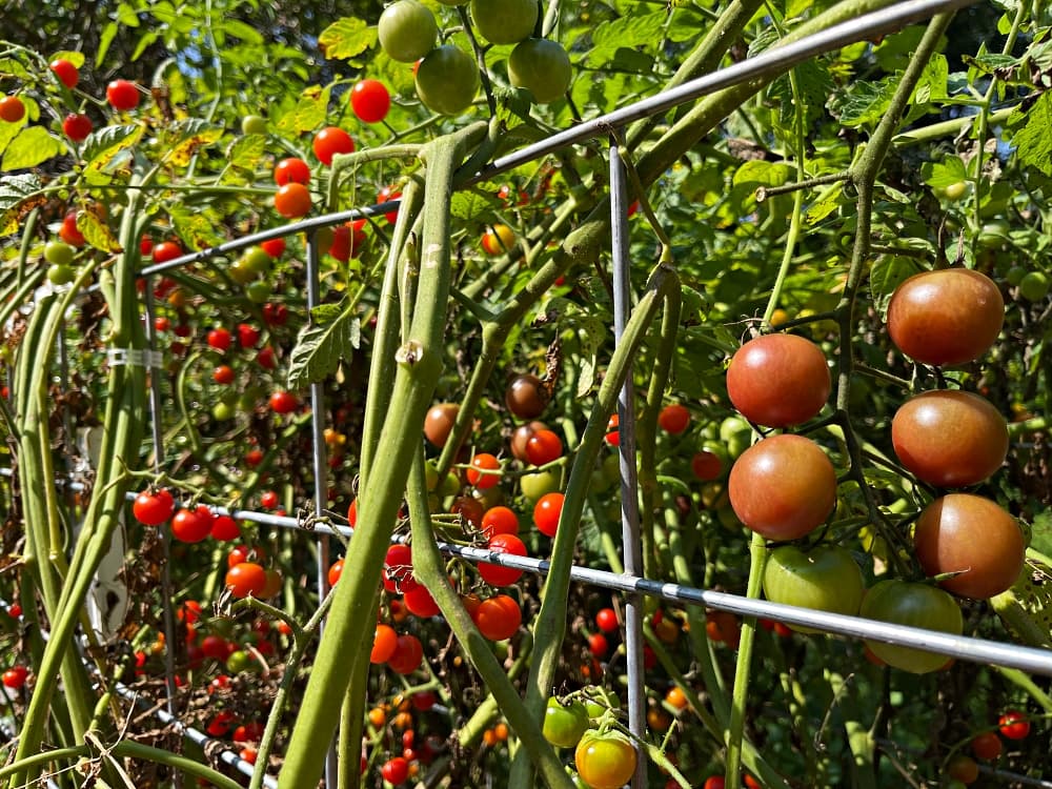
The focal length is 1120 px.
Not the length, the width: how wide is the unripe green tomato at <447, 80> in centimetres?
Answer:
My estimate is 3.0 centimeters.
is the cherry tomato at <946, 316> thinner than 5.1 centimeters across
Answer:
yes
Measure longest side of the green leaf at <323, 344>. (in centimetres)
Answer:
Estimated 5.1 centimeters.
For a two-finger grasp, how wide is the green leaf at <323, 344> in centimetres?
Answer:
2.6 centimeters wide.
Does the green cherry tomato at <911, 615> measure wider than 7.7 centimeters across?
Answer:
no
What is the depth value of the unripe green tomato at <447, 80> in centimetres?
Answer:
About 48.2 centimeters from the camera.
